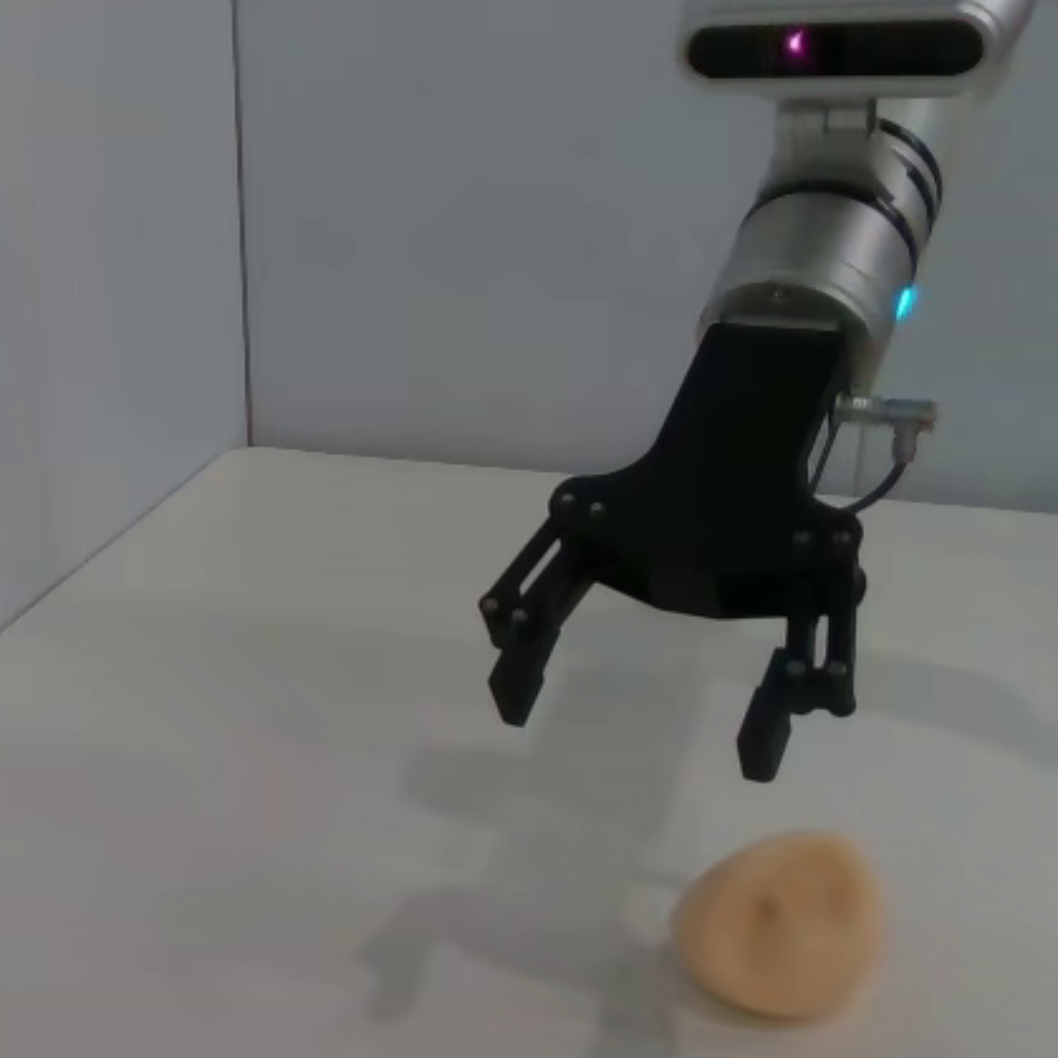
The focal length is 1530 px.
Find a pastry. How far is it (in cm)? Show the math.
Location: (781, 925)
Edges: (672, 927), (885, 927)
Span in the image = 885 - 672 = 213 px
Real span ≈ 6.4 cm
Distance = focal length × real span / span in the image = 1530 × 6.4 / 213 = 46.0 cm
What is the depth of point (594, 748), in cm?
64.9
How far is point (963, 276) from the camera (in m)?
0.860
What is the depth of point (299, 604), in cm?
78.7
